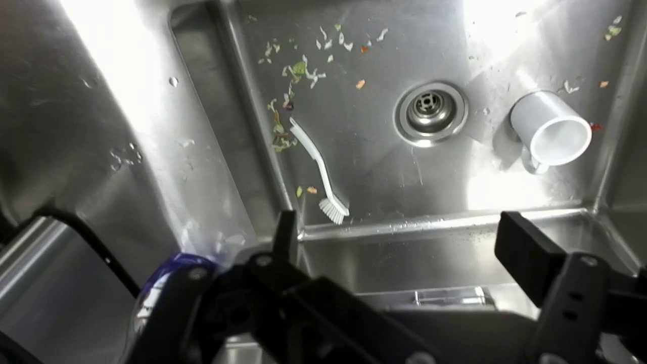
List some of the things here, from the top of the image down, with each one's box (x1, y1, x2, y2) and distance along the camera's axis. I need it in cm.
- metal sink drain: [396, 82, 468, 147]; 64.6 cm
- white mug: [511, 91, 592, 174]; 58.8 cm
- white dish brush: [290, 117, 349, 224]; 77.0 cm

